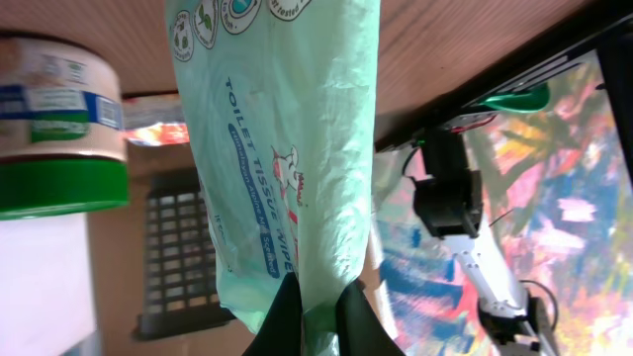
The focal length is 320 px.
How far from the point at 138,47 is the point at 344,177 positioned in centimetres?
16.7

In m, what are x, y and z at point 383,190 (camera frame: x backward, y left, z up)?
(-1.065, -0.231, -0.045)

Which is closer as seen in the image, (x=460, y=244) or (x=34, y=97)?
(x=34, y=97)

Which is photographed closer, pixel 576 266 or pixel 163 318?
pixel 163 318

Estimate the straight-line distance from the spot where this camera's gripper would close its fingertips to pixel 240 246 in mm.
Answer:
38

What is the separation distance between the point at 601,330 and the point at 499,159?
2.225 feet

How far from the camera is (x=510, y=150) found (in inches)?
44.66

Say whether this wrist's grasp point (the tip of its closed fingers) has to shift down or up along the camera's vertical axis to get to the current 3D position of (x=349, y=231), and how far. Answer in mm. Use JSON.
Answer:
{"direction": "up", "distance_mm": 22}

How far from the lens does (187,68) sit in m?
0.115

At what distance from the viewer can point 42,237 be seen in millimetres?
718

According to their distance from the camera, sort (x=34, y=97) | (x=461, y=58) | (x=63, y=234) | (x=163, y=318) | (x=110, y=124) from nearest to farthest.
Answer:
(x=34, y=97) < (x=110, y=124) < (x=461, y=58) < (x=163, y=318) < (x=63, y=234)

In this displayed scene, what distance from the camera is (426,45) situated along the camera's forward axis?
9.44 inches

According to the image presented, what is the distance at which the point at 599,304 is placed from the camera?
1106 mm

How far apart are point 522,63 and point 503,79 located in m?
0.025

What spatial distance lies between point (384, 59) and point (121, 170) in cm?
19.8

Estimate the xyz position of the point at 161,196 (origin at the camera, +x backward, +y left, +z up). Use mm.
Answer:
(-569, 270, -35)

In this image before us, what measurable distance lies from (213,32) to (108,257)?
97.9 centimetres

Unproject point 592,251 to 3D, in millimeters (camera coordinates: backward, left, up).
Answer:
(-1125, -990, -266)

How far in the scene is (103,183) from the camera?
15.1cm

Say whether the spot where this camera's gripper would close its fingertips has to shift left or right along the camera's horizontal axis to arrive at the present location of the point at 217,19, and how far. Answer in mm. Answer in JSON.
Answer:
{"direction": "left", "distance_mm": 30}

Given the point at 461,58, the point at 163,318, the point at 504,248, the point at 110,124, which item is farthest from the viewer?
the point at 504,248

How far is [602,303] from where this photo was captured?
3.635 feet

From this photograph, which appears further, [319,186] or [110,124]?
[110,124]

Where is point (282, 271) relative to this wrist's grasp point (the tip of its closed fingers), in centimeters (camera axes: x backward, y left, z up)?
(-1.5, 1.0, 0.2)

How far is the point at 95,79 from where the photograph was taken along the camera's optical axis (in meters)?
0.158

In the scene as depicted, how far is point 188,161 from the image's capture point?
504 mm

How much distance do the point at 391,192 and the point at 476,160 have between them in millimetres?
330
